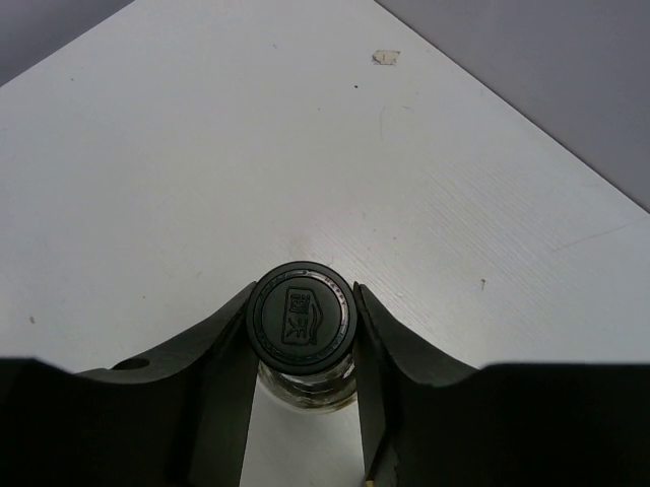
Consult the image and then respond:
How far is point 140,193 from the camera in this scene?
39.1cm

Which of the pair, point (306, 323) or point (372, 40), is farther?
point (372, 40)

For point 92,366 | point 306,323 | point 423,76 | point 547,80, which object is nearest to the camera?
point 306,323

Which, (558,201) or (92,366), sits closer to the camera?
(92,366)

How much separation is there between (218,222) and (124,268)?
0.096 m

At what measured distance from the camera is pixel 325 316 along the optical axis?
11.3cm

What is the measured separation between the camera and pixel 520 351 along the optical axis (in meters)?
0.341

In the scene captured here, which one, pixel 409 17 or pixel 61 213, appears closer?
pixel 61 213

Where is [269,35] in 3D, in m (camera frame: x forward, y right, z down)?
(0.447, -0.063, -0.243)

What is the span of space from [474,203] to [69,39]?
509 mm

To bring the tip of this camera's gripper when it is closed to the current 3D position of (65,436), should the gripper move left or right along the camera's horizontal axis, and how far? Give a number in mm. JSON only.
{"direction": "left", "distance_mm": 20}

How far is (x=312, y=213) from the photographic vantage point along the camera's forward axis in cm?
38.2

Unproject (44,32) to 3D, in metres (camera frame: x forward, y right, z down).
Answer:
(0.457, -0.327, -0.252)

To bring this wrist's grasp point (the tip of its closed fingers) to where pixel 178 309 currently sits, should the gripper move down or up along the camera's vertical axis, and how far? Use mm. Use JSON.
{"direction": "down", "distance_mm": 38}

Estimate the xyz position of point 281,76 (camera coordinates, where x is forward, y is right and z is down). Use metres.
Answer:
(0.430, -0.047, -0.188)

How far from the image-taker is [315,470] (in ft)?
1.034

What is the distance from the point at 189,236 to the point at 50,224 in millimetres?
139

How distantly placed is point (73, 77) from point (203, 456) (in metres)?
0.498

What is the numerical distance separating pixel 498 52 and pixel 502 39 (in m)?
0.015

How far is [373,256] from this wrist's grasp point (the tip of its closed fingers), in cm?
22.5

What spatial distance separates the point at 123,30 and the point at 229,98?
0.532 feet

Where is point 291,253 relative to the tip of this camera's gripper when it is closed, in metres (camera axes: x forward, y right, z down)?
(0.220, -0.025, -0.013)

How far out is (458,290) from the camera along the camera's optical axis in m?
0.357

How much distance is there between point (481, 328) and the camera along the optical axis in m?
0.347

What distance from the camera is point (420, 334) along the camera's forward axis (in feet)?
1.136

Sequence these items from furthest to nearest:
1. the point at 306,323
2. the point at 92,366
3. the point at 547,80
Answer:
the point at 547,80
the point at 92,366
the point at 306,323

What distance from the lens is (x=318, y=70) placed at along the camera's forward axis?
0.432 m
